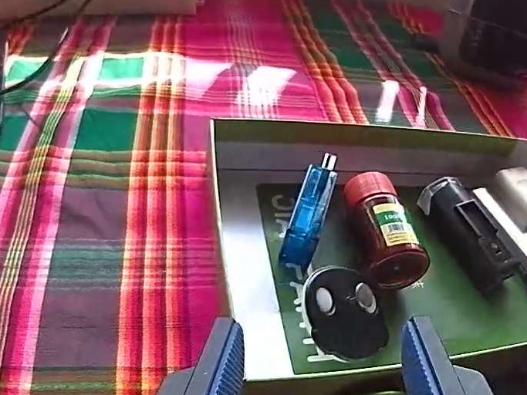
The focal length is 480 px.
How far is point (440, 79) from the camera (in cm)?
42.8
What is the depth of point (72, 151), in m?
0.25
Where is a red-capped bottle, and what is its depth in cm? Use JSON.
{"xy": [390, 227], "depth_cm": 21.7}
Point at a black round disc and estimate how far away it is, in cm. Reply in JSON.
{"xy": [345, 312], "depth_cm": 19.0}
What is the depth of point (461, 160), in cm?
30.2
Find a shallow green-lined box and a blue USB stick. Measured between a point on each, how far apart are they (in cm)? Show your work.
Shallow green-lined box: at (482, 335), depth ≈ 22.4 cm
Blue USB stick: at (309, 216), depth ≈ 22.4 cm
Difference across the image ≈ 10.6 cm
Depth difference = 22.4 - 22.4 = 0.0 cm
Straight-line distance = √(difference across the image² + depth difference²) = √(10.6² + 0.0²) = 10.6 cm
